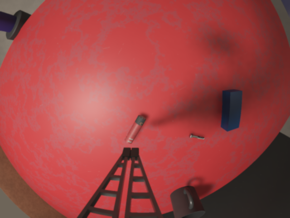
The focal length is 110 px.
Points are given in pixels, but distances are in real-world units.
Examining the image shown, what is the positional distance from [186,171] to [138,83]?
8.47 inches

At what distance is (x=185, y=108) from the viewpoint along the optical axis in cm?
18.6

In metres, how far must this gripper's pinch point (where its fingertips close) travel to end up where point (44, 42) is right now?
0.263

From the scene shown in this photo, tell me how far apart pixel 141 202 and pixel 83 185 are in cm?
17.2

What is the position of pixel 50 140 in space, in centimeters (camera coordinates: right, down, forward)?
(-21.9, 7.3, 19.4)

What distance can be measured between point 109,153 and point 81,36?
221mm

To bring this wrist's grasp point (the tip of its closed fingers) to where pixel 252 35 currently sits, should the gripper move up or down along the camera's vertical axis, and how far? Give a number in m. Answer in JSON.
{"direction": "up", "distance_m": 0.226}

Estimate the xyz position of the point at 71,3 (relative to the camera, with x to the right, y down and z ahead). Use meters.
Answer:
(-0.146, -0.210, 0.122)

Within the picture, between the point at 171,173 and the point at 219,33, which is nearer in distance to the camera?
the point at 219,33

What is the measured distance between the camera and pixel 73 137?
7.59 inches

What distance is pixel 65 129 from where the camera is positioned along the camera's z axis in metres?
0.188

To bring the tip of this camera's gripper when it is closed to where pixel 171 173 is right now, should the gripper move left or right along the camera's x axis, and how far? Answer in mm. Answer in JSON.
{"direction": "right", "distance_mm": 75}

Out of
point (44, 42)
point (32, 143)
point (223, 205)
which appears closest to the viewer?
point (44, 42)

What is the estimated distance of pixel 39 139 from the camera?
19.3 cm

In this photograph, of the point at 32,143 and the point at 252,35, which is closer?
the point at 252,35

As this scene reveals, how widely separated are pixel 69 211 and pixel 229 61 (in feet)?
2.614

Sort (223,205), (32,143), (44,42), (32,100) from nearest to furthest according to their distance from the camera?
1. (44,42)
2. (32,100)
3. (32,143)
4. (223,205)

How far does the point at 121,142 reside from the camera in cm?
19.8

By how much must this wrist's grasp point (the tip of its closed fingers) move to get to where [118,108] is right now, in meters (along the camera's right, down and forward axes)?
(-0.026, -0.050, 0.048)

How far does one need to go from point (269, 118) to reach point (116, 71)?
45.3 cm

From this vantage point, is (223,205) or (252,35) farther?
(223,205)

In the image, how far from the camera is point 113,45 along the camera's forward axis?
0.155 meters

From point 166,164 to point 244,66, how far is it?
26.8 cm

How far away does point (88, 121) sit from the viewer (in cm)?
18.5

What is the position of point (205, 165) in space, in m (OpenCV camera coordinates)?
(0.145, 0.135, 0.225)

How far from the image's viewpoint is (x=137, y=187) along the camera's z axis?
0.233m

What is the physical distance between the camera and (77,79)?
0.544 ft
